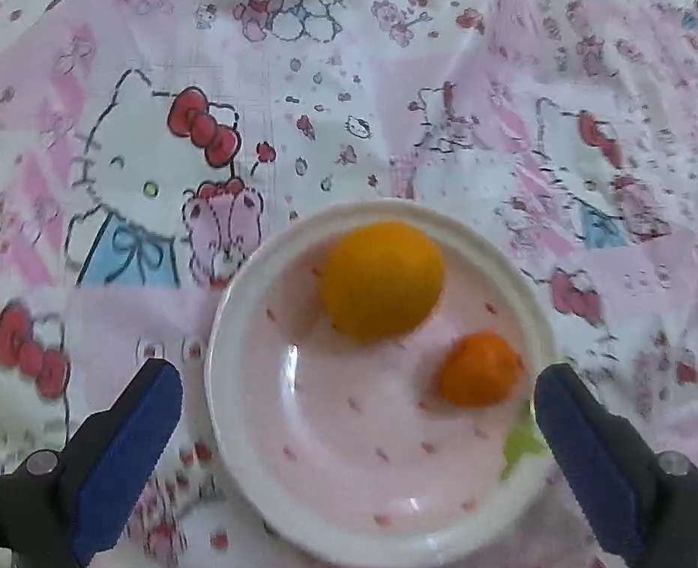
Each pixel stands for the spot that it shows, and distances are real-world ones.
The distance of the spot at (292, 235) from the spot at (635, 486) is about 20 cm.
Of the spot at (46, 268) and the spot at (540, 273), the camera is farther from the spot at (540, 273).
Relative to the camera, the spot at (245, 89) sits at a depth of 26 cm.
distance from the spot at (175, 343) to the spot at (260, 112) is roughly 15 cm
From the lens, the spot at (635, 486) is about 6 cm away.
The camera is separated from the spot at (175, 343) by 21 cm.
